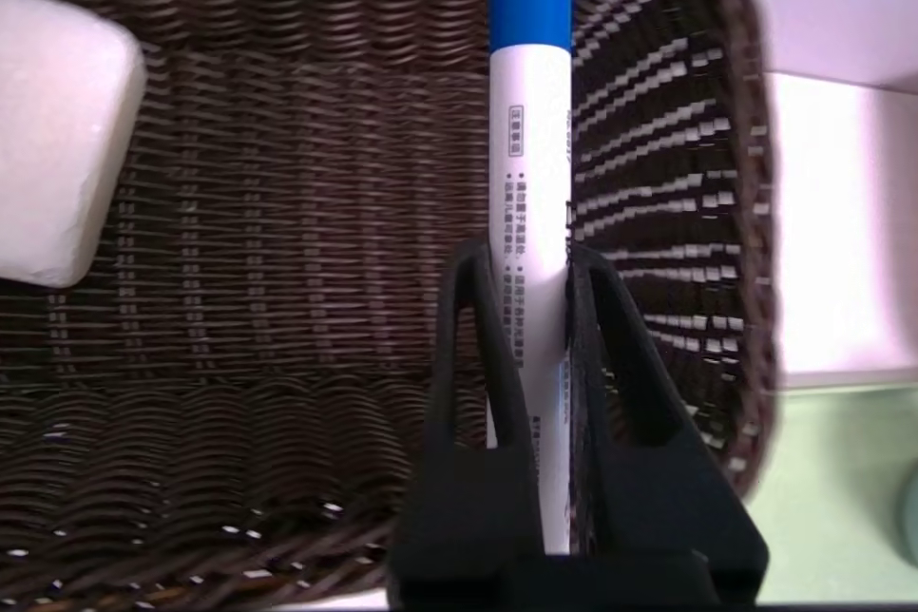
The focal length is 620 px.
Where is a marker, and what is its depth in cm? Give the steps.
Location: (528, 155)
Endpoints: (489, 245), (567, 245)
Span in the image = 567 − 489 = 78 px
Actual span ≈ 1.5 cm
Depth = focal length × actual span / span in the image = 620 × 1.5 / 78 = 11.9 cm
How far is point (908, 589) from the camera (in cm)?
31.7
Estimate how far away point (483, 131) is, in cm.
26.9
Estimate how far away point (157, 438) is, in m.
0.19
